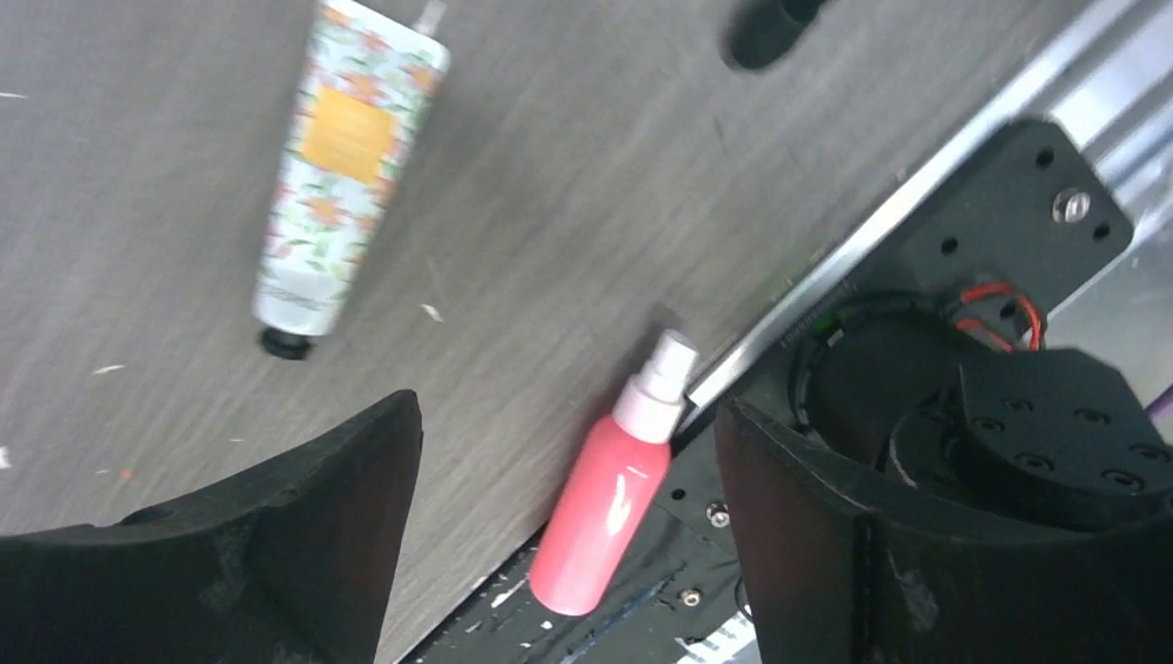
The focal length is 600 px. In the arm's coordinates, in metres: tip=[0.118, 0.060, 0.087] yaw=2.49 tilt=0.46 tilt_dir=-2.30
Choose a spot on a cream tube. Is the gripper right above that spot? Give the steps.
Cream tube: pixel (376, 62)
Spot straight below the gripper: (562, 300)
Offset right in the picture ≈ -0.055 m
Offset up in the picture ≈ 0.082 m
Picture right, in the arm's axes = (cos(yaw), sin(yaw)) = (cos(2.49), sin(2.49)) = (-0.795, 0.606)
Picture up, in the arm's axes = (-sin(yaw), cos(yaw)) = (-0.606, -0.795)
Move = offset right · picture right + offset up · picture up = -0.055 · (-0.795, 0.606) + 0.082 · (-0.606, -0.795) = (-0.006, -0.099) m
Goal = tip + move = (0.118, 0.060) + (-0.006, -0.099) = (0.112, -0.039) m
Distance to move = √((-0.006)² + (-0.099)²) = 0.099 m
Lined up (within 0.02 m)? 0.099 ≥ 0.02, so no
